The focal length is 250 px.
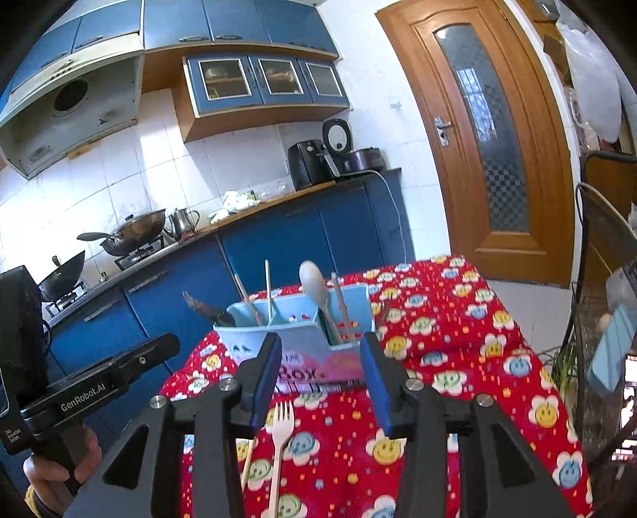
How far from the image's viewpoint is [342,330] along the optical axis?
0.307 meters

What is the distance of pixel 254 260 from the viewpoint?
889mm

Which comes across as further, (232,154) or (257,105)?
(232,154)

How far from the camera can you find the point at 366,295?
27.5 cm

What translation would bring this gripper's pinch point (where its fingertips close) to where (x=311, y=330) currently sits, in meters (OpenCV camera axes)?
(-0.009, 0.017, 0.110)

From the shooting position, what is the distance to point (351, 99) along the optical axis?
4.592 ft

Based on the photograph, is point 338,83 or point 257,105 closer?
point 257,105

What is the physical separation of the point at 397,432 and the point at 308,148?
4.561 feet

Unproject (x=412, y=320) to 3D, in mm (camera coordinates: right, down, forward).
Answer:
(140, 66, 345)

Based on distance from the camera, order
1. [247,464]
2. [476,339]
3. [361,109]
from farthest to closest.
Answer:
[361,109]
[476,339]
[247,464]

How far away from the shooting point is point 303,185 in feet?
4.367

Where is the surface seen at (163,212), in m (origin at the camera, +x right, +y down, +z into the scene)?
(-0.630, -0.258, 0.820)

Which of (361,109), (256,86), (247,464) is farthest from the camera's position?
(361,109)

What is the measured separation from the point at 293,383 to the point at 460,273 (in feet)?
1.198

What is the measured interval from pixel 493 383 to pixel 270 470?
247mm

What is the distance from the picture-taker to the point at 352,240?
1237 mm

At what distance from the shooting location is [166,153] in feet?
3.293

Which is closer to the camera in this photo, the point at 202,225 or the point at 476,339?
the point at 476,339

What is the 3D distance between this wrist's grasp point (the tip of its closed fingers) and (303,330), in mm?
114

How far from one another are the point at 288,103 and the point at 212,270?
3.347 feet

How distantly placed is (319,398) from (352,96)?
181.9cm

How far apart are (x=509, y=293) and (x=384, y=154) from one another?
1.201m

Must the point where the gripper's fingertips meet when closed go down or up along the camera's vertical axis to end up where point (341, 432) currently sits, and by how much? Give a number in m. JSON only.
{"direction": "down", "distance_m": 0.121}

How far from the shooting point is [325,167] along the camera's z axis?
4.213 ft

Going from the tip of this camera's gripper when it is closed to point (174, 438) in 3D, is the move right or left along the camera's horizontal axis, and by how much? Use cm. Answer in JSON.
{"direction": "left", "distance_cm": 4.9}

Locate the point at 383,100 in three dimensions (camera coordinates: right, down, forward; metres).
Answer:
(0.420, -1.155, 1.255)

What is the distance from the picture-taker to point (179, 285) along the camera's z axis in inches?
28.05
